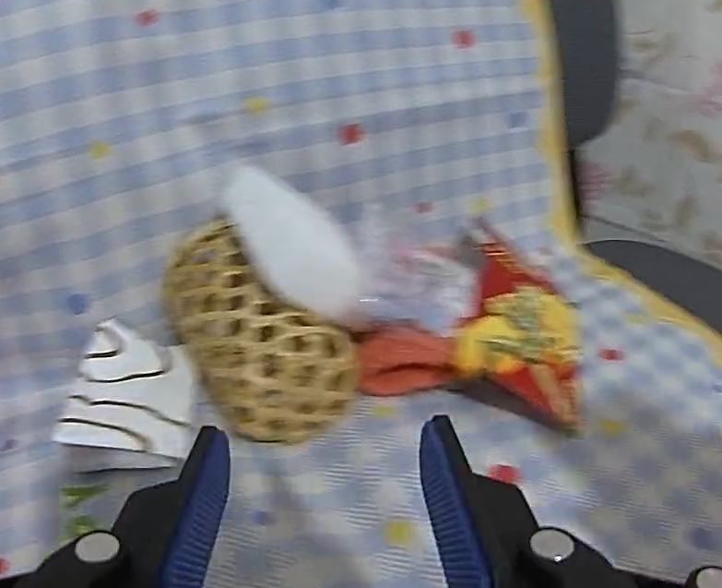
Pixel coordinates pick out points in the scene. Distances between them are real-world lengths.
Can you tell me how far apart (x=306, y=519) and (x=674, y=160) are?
581 mm

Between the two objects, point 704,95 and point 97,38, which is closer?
point 97,38

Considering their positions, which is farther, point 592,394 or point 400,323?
point 592,394

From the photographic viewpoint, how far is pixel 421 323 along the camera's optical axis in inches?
11.62

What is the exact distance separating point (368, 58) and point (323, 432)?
257 millimetres

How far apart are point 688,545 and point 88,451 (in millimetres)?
300

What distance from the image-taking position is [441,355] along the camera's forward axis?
0.977 ft

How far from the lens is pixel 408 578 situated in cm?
21.7

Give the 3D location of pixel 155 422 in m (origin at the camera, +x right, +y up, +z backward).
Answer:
(-0.106, -0.067, -0.276)

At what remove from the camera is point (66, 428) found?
10.02 inches

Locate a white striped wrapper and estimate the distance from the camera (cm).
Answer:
(126, 391), 29.9 cm

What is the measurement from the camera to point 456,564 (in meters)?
0.09

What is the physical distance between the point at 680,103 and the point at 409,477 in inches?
21.40

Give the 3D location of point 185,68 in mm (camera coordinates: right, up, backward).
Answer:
(-107, 141, -323)

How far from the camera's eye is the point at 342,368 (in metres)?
0.28

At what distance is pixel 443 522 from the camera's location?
98 mm

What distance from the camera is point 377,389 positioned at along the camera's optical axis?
1.015 feet

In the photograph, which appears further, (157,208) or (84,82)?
(157,208)

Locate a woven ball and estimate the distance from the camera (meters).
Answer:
[266,343], 0.268 meters

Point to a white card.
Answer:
[298, 244]
